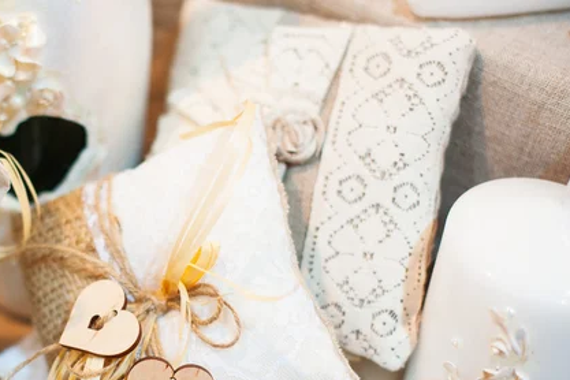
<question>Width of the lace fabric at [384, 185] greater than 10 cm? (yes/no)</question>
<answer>No</answer>
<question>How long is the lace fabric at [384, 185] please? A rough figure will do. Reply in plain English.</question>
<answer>It measures roughly 14 cm.</answer>
